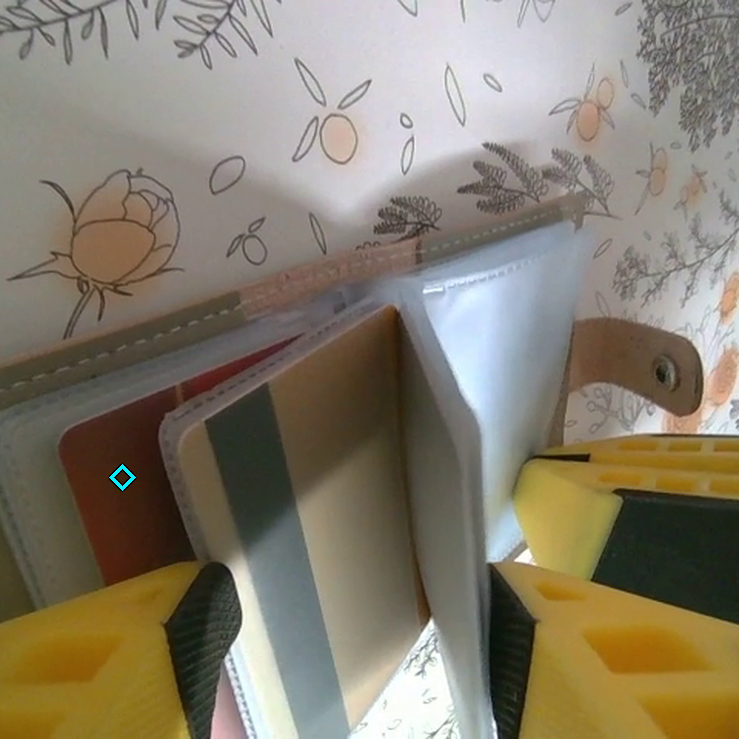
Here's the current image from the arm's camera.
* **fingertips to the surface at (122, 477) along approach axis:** 5 millimeters.
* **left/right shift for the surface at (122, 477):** 35 millimeters left.
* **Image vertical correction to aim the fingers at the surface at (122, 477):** Up.
